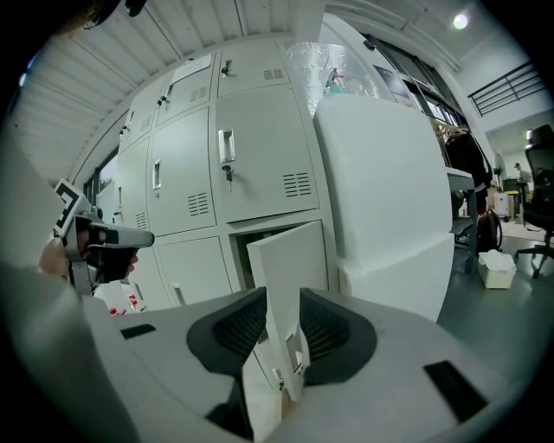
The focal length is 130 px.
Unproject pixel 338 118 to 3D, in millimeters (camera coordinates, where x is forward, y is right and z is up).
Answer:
(275, 161, 280)

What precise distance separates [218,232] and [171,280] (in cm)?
28.5

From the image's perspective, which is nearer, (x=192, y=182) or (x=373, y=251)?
(x=373, y=251)

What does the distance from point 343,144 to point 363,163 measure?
0.233 ft

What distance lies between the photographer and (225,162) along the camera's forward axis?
33.2cm

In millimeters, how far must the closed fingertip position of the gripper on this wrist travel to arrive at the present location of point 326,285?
319

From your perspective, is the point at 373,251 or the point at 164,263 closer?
the point at 373,251

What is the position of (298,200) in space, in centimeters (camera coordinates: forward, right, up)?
(34.0, 5.3, 6.2)

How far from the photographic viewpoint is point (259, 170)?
336 millimetres

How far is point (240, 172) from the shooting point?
1.100 ft

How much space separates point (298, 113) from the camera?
0.330 meters

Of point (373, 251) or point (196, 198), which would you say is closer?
point (373, 251)

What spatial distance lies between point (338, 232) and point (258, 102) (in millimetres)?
480

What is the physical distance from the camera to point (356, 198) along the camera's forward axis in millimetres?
288

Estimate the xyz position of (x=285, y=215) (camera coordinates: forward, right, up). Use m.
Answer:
(0.347, 0.019, 0.021)

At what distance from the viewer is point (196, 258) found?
366 millimetres

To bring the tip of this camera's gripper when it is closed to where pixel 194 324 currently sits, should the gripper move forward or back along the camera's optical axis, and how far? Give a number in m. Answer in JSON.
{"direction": "back", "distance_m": 0.061}

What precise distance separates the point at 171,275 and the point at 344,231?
1.927 ft

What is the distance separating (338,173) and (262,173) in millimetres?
199

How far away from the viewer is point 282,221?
0.348 m

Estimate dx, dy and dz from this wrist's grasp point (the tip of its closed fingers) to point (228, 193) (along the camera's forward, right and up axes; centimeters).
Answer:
(23.2, -12.9, 13.6)

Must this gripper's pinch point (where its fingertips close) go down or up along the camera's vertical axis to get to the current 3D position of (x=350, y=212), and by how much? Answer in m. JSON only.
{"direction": "up", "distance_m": 0.082}

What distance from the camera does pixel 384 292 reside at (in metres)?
0.280

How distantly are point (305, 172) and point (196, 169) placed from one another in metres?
0.332

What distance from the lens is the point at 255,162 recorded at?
13.18 inches
